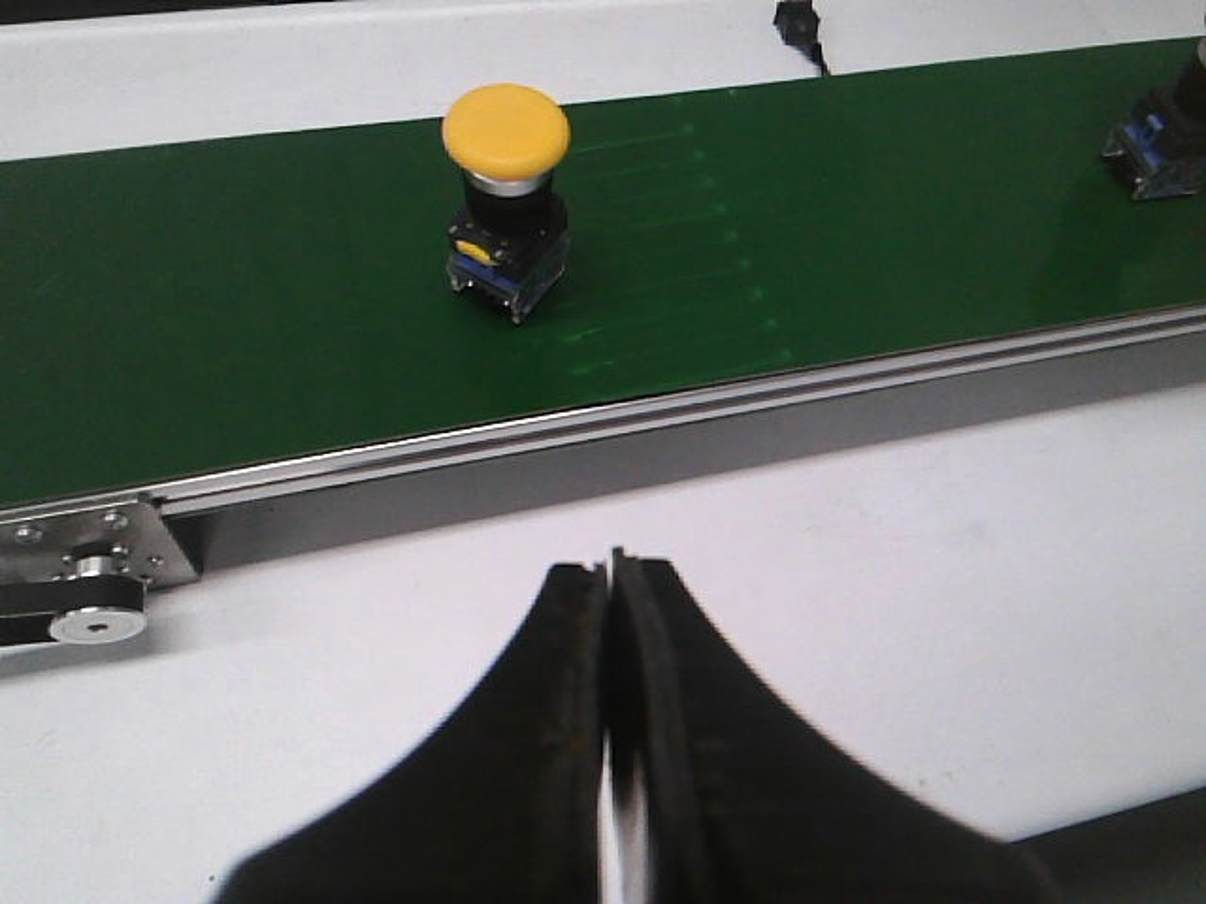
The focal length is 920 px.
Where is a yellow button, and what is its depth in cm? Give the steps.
Position in the image: (504, 130)
Edge pixels: (443, 131), (570, 131)
Apparent span = 570 − 443 = 127 px
Actual span ≈ 3.8 cm
Depth = focal length × actual span / apparent span = 920 × 3.8 / 127 = 27.5 cm
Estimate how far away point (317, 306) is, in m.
0.331
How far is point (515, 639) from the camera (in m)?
0.097
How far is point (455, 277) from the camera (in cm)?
32.3
